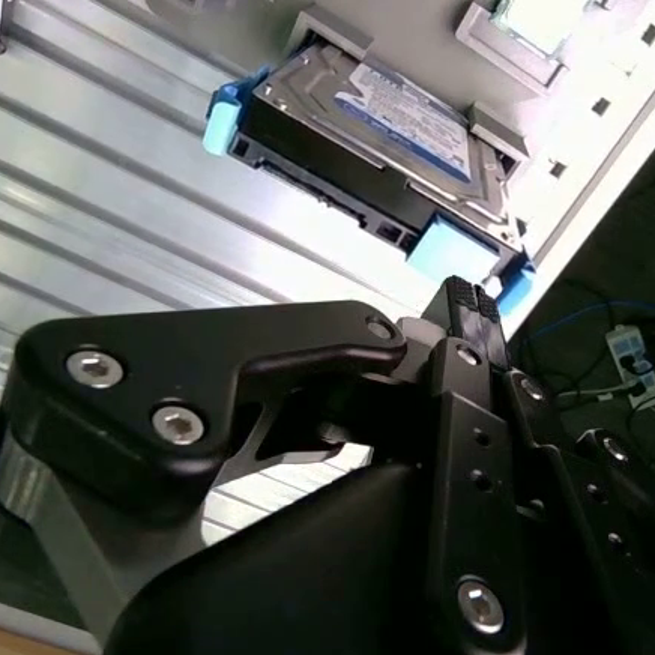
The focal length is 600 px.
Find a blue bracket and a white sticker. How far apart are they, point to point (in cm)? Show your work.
Blue bracket: at (230, 101), depth ≈ 17.3 cm
White sticker: at (391, 104), depth ≈ 24.7 cm
Offset across the image ≈ 5.4 cm
Depth offset = 24.7 − 17.3 = 7.4 cm
Straight-line distance = √(offset across the image² + depth offset²) = √(5.4² + 7.4²) = 9.2 cm
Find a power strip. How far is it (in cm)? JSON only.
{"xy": [624, 341], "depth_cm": 134.7}
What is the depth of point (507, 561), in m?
0.073
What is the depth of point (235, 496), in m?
0.508
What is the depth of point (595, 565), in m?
0.080
